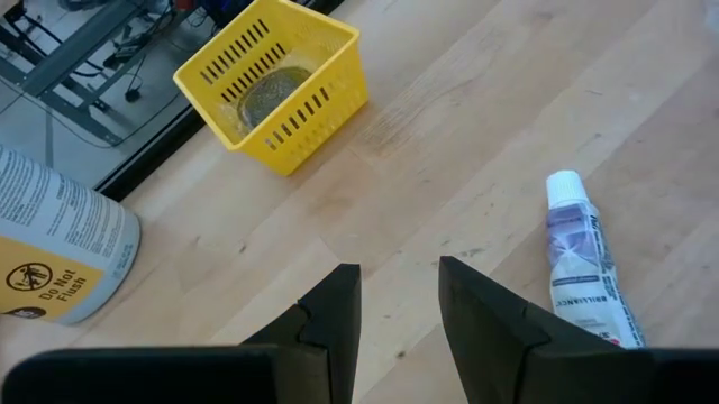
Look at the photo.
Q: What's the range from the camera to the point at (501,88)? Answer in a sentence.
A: I'd estimate 24.1 cm.
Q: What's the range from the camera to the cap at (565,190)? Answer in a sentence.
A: I'd estimate 17.3 cm.
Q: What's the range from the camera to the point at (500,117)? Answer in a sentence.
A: I'd estimate 23.0 cm.
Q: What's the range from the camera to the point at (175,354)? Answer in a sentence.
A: I'd estimate 3.6 cm.
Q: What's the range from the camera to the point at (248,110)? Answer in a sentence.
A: I'd estimate 31.4 cm.
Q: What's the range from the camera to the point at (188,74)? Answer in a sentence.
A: I'd estimate 31.5 cm.
